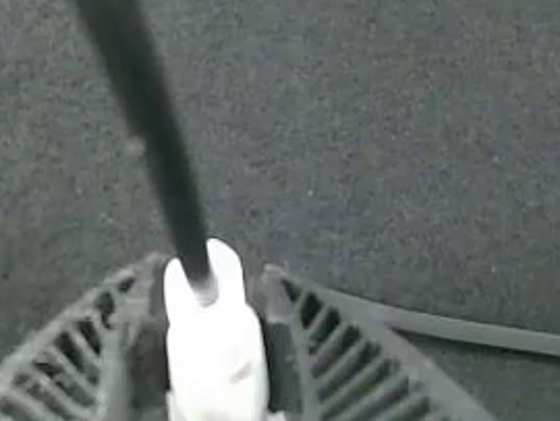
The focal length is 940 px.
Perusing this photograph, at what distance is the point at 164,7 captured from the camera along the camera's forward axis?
0.245 m

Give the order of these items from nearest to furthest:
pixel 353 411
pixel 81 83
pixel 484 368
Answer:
pixel 353 411 → pixel 484 368 → pixel 81 83

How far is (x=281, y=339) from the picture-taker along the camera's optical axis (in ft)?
0.390

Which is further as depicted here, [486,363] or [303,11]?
[303,11]

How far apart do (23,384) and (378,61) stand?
15.4 cm

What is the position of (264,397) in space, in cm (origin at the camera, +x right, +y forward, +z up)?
(-0.2, 12.4, -2.4)

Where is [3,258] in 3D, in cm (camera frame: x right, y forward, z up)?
(-6.4, 21.9, -1.1)

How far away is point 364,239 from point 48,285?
7.3 centimetres

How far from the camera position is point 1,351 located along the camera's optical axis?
21.0 cm

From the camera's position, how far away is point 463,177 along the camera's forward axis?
0.224 metres

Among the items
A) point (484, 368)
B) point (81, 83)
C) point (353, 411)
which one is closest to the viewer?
point (353, 411)

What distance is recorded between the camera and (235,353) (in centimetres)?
11.9

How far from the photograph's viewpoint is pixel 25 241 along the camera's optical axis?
22.1 centimetres

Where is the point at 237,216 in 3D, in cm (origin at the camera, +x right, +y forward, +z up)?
(-1.0, 22.1, -0.1)

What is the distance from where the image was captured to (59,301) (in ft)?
0.704

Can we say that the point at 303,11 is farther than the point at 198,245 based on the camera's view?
Yes

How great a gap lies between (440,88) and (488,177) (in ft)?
0.087

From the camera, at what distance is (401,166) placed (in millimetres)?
226

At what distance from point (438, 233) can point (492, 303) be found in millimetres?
20

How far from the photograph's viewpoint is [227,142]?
229mm

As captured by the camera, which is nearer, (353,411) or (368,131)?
(353,411)

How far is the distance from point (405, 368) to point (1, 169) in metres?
0.149

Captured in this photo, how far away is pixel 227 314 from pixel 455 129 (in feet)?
0.410
